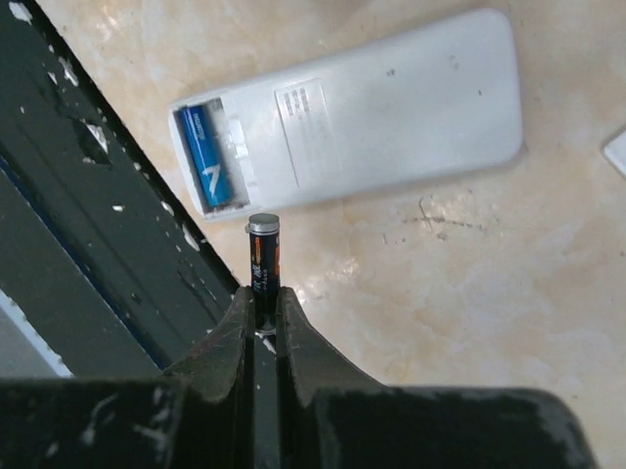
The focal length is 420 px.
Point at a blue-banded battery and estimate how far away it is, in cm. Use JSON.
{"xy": [199, 132], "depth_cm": 17.4}
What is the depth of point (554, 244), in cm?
17.2
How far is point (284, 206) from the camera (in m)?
0.175
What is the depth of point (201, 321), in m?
0.219
